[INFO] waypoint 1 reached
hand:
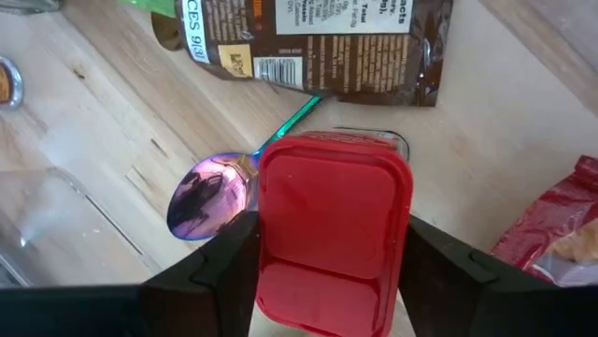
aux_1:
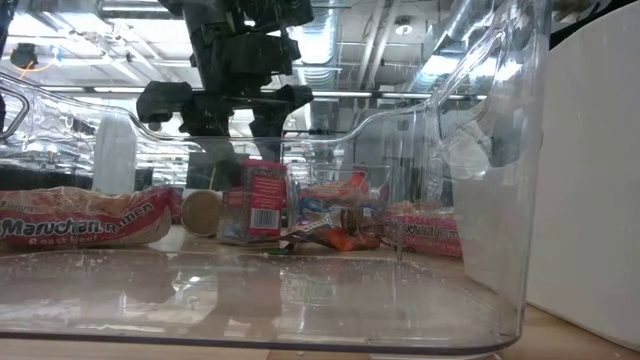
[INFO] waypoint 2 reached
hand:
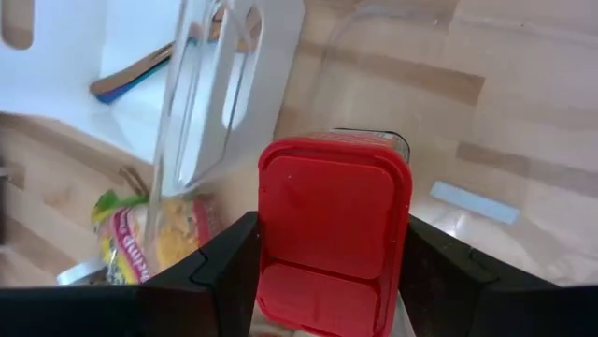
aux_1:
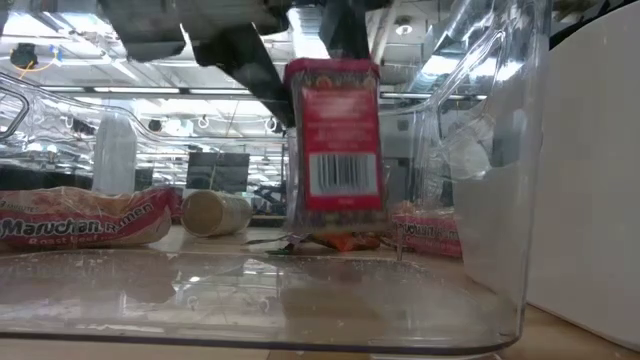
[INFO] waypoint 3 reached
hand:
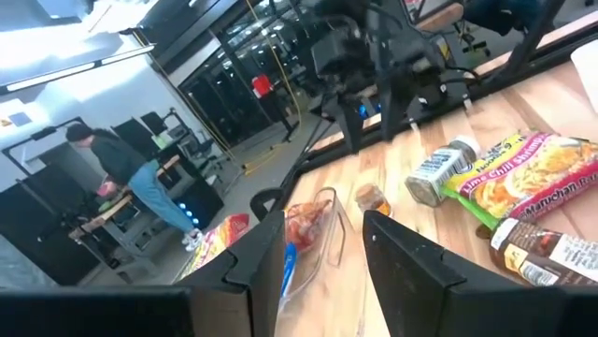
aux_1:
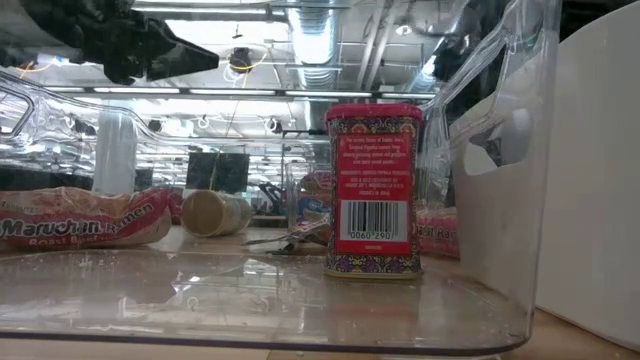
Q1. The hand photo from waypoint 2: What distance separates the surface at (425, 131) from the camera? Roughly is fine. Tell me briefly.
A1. 0.17 metres.

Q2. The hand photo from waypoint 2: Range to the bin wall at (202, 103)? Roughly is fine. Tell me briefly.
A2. 0.14 metres or so.

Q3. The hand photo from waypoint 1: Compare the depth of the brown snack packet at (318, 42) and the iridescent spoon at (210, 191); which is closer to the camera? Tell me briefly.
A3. I'd say the brown snack packet.

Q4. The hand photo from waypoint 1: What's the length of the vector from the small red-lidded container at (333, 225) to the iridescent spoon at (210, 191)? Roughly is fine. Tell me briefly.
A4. Roughly 0.10 metres.

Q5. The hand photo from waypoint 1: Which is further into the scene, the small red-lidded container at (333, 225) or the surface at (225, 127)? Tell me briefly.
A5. That's the surface at (225, 127).

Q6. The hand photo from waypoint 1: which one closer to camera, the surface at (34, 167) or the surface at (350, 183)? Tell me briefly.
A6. The surface at (350, 183) is closest.

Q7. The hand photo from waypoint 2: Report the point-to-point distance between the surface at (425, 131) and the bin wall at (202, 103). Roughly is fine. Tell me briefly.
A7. Straight line: 0.12 metres.

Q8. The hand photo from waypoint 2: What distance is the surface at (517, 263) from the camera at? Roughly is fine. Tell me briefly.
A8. It's roughly 0.16 metres from the lens.

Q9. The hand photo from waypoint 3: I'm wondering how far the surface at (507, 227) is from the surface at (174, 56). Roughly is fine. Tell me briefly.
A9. That's roughly 5.41 metres.

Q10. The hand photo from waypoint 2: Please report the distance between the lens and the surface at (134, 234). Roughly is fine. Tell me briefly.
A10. 0.22 metres from the camera.

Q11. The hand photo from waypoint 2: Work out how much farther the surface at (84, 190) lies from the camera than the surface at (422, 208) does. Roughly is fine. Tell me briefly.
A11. Around 0.13 metres deeper.

